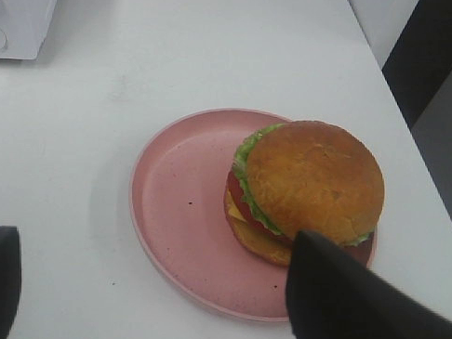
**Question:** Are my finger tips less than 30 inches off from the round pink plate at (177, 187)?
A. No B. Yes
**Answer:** B

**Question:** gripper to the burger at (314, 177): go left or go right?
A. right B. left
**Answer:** A

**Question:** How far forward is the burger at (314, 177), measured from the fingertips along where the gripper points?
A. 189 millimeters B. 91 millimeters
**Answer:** A

